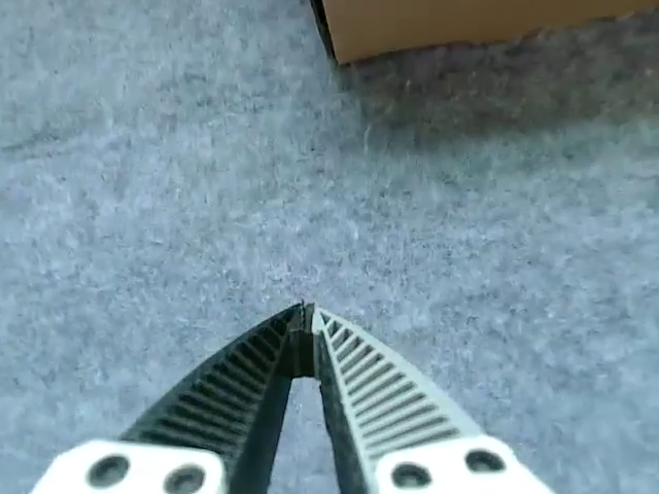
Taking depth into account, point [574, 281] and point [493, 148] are 5 cm apart.
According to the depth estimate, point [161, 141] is 18 cm from the camera.
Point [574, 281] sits 15 cm from the camera.
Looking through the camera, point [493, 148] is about 16 cm away.
